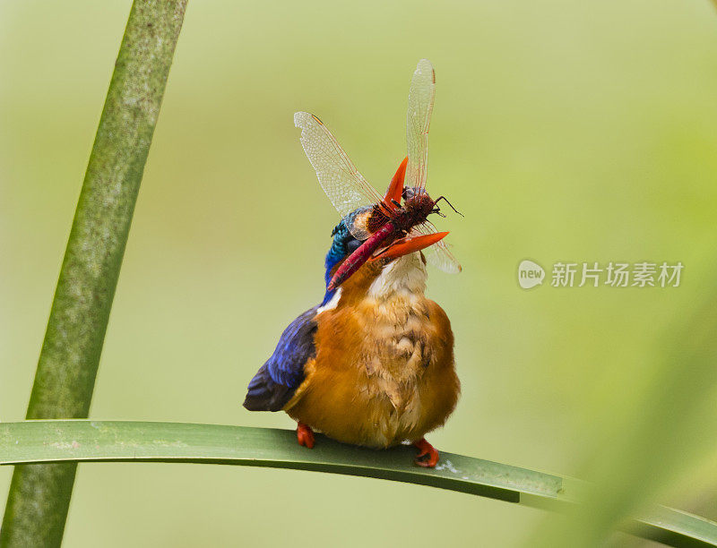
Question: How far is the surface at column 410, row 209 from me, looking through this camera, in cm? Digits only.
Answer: 17.6

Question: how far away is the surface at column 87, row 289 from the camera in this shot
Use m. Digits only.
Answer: 0.169

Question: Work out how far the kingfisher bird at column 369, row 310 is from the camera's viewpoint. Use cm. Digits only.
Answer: 18.9

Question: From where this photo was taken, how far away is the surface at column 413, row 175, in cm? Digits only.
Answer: 18.4

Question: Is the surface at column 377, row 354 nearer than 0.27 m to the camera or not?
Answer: yes

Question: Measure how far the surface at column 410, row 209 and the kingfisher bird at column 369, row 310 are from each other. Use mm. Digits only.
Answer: 22

